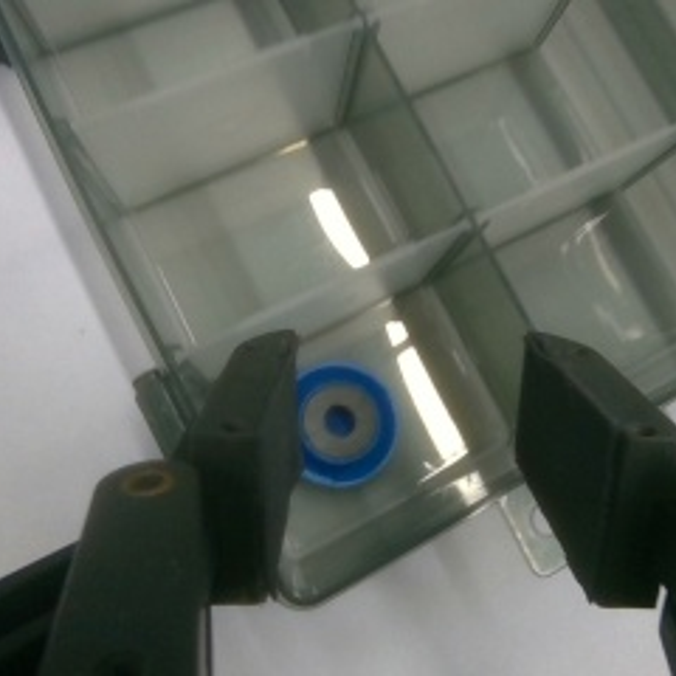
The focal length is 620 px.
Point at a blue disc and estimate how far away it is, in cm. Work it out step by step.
Pixel: (345, 401)
Edge pixels: (347, 364), (347, 485)
Span in pixels = 485 - 364 = 121 px
True span: about 2.8 cm
Distance from the camera = focal length * true span / span in pixels = 620 * 2.8 / 121 = 14.3 cm
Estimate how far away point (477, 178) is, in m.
0.168
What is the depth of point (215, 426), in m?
0.072
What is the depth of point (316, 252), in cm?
15.8
